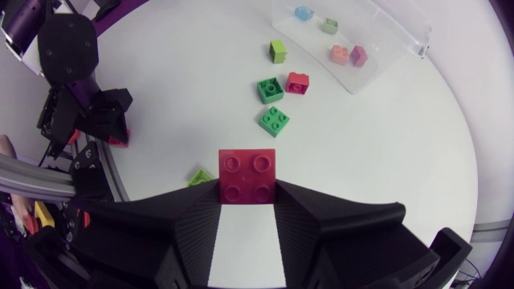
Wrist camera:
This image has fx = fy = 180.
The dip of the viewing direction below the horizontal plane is 75 deg.
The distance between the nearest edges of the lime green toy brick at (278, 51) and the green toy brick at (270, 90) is 4.4 cm.
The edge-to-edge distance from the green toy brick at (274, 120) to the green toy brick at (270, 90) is 1.4 cm.
